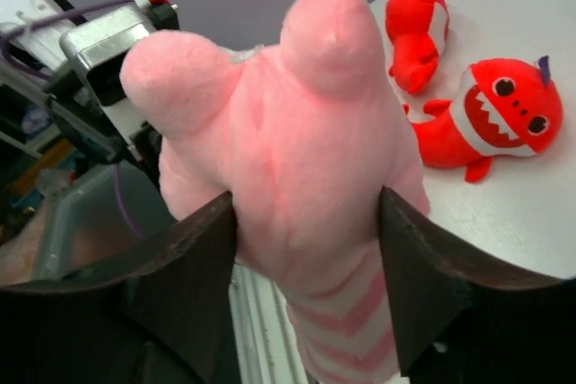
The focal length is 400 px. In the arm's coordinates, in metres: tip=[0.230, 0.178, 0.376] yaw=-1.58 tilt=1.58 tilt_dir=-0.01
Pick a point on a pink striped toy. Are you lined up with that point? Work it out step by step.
Pink striped toy: at (295, 125)
Where the gripper would land, going straight down: (467, 372)
Error right in the picture ≈ 0.009 m, after correcting for the viewing angle (in raw pixels, the point is left of the landing spot)
Error up in the picture ≈ 0.009 m
Picture right, in the arm's axes = (cos(yaw), sin(yaw)) = (cos(-1.58), sin(-1.58)) = (-0.009, -1.000)
Picture up, in the arm's axes = (-sin(yaw), cos(yaw)) = (1.000, -0.009)
Move = error right × picture right + error up × picture up = 0.009 × (-0.009, -1.000) + 0.009 × (1.000, -0.009) = (0.009, -0.009) m
Target = tip + move = (0.230, 0.178) + (0.009, -0.009) = (0.239, 0.169) m
Length of the move = √(0.009² + (-0.009)²) = 0.013 m
Lined up (within 0.02 m)? 0.013 < 0.02, so yes
